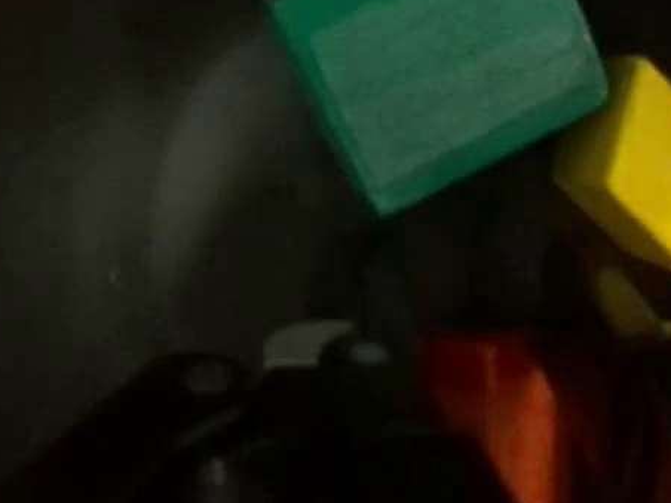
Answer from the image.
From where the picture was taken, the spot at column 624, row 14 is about 179 mm away.
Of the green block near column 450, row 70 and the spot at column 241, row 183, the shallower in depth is the green block near column 450, row 70.
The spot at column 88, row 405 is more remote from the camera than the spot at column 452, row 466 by 79 mm.
